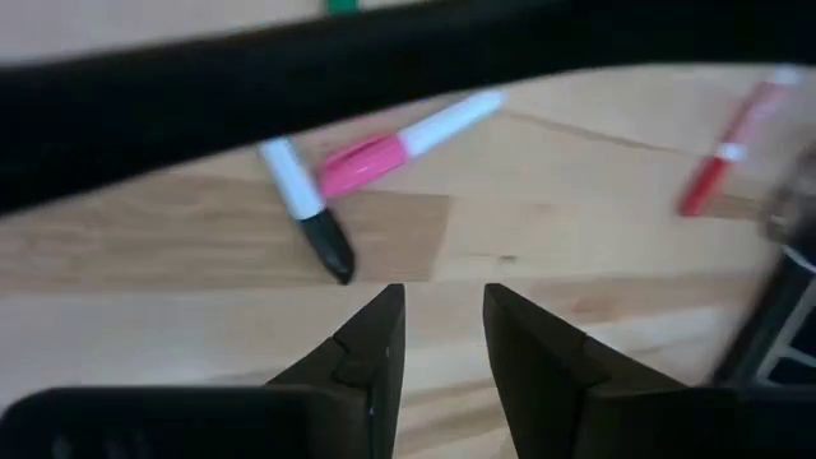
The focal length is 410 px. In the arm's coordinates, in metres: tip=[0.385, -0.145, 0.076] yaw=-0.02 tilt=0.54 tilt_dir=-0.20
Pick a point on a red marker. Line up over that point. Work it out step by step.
Red marker: pixel (763, 102)
Where the gripper would land: (337, 208)
Offset right in the picture ~ 0.307 m
Offset up in the picture ~ 0.024 m
Picture right, in the arm's axes = (cos(yaw), sin(yaw)) = (cos(-0.02), sin(-0.02)) = (1.000, -0.020)
Picture up, in the arm's axes = (-sin(yaw), cos(yaw)) = (0.020, 1.000)
Move = offset right * picture right + offset up * picture up = 0.307 * (1.000, -0.020) + 0.024 * (0.020, 1.000) = (0.307, 0.018) m
Target = tip + move = (0.385, -0.145) + (0.307, 0.018) = (0.692, -0.127) m
Length of the move = sqrt(0.307**2 + 0.018**2) = 0.308 m
Lined up before the move (within 0.02 m)? 0.308 >= 0.02, so no
